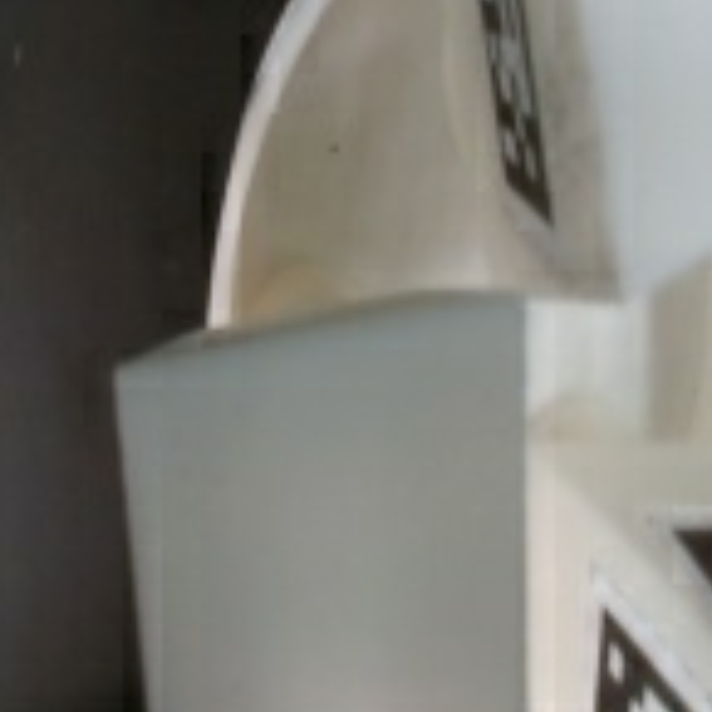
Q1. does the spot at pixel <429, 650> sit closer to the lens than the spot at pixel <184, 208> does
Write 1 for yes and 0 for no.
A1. 1

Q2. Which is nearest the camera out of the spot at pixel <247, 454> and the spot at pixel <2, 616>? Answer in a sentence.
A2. In this photo, of the spot at pixel <247, 454> and the spot at pixel <2, 616>, the one closer to the camera is the spot at pixel <247, 454>.

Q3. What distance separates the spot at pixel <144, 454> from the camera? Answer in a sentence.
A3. The picture puts the spot at pixel <144, 454> at a depth of 7.6 centimeters.

